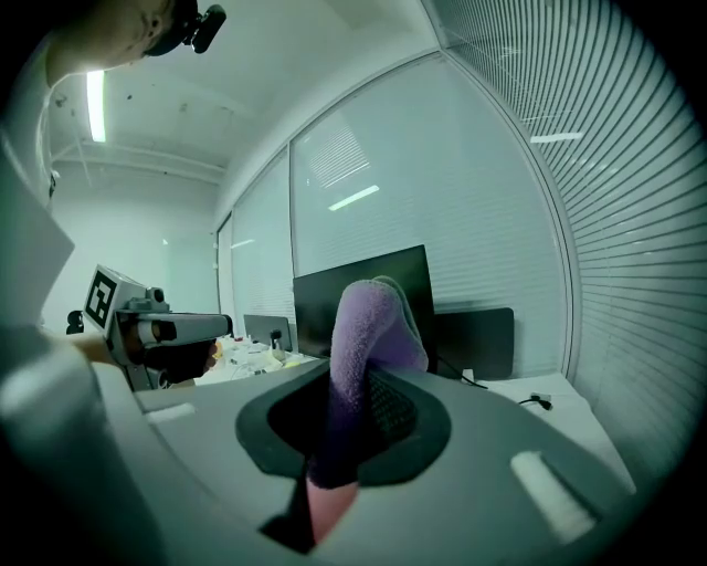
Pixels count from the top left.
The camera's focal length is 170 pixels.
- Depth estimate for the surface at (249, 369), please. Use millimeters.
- 684 mm.
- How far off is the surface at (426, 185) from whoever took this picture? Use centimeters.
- 60.1 cm.
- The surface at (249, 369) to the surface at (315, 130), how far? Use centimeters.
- 158.6 cm.
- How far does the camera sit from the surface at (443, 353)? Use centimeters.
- 53.4 cm.
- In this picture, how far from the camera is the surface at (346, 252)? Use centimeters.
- 83.7 cm.
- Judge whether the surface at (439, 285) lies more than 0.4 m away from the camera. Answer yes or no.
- Yes.
